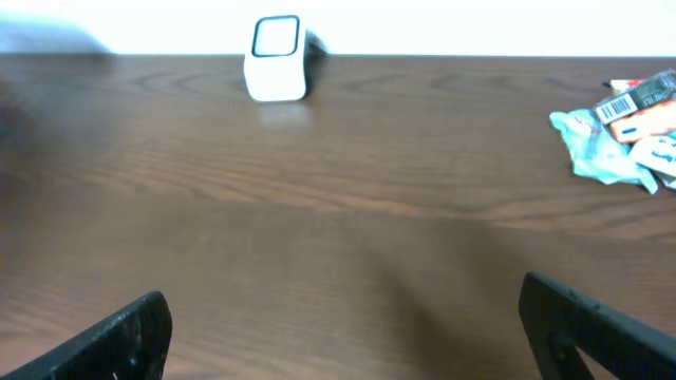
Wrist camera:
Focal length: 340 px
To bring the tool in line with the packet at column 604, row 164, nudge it right.
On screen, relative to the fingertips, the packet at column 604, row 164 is higher.
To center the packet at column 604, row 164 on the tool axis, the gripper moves 28 centimeters to the right and 5 centimeters down.
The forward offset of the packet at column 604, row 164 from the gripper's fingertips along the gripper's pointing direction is 27 centimeters.
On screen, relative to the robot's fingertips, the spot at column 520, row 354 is lower.
